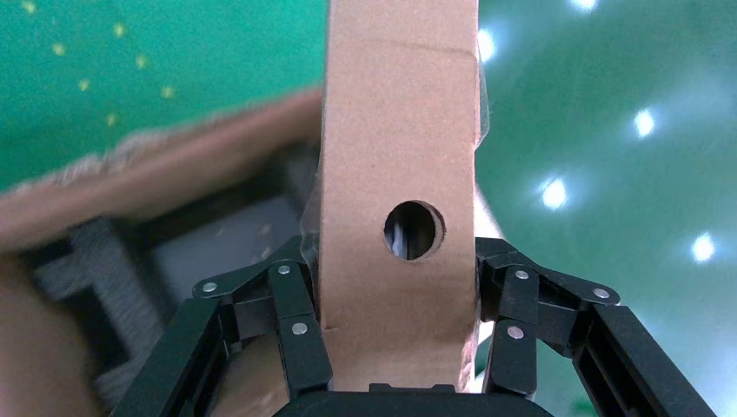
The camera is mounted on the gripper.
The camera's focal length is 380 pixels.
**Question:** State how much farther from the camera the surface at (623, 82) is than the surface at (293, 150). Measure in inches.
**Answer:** 11.4

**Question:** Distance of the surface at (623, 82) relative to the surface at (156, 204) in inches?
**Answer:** 35.5

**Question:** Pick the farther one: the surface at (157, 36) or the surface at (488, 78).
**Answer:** surface at (488, 78)

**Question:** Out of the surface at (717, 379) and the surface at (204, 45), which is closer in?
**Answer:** surface at (204, 45)

